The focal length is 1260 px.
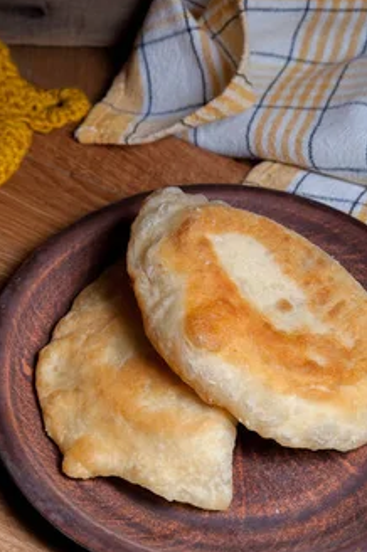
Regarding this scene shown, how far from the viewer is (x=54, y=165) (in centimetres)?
89

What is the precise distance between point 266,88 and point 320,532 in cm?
36

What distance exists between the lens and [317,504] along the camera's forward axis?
2.28 ft

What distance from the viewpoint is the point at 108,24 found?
100 centimetres

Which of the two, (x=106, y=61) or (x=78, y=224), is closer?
(x=78, y=224)

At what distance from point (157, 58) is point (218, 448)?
14.7 inches

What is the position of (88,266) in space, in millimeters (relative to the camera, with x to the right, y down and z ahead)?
(-58, -6, 778)

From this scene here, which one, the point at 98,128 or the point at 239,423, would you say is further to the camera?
the point at 98,128

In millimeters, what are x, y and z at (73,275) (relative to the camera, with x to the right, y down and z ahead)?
(-67, -1, 774)

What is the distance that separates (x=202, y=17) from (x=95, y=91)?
4.0 inches

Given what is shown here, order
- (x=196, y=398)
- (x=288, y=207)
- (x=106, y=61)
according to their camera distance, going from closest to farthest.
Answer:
(x=196, y=398)
(x=288, y=207)
(x=106, y=61)

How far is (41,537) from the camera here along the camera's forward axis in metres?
0.69

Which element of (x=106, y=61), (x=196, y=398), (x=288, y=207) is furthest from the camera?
(x=106, y=61)

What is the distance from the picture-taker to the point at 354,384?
26.3 inches

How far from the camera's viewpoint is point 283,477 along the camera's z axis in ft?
2.33

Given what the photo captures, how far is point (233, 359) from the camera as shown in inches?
25.8

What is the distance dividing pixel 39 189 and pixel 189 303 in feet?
0.78

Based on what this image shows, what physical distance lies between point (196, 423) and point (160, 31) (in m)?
0.37

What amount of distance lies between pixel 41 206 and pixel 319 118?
20cm

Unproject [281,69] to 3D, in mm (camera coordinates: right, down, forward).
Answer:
(73, -152, 921)

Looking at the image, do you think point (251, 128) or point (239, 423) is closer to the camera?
point (239, 423)

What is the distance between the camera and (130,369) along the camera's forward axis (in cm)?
69

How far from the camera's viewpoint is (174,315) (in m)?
0.67
